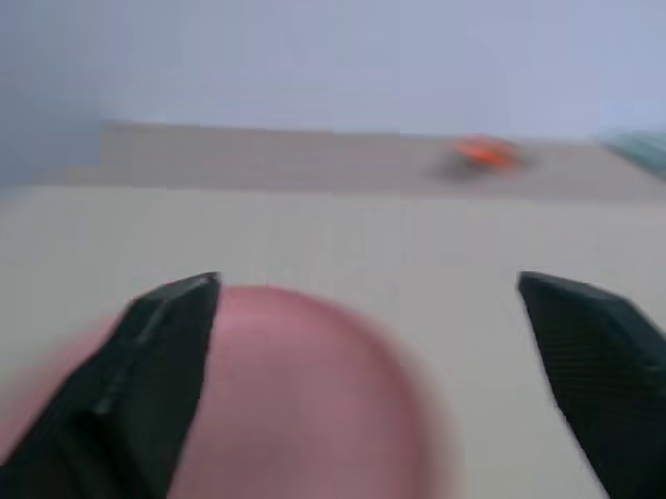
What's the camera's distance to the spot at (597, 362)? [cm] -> 7.2 centimeters
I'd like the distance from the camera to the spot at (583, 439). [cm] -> 7.7 centimeters
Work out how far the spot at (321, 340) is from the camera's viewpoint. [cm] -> 25.7 centimeters
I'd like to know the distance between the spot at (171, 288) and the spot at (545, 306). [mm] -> 80 millimeters
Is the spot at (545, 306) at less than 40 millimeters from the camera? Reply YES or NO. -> NO
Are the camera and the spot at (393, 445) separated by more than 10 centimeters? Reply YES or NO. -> YES
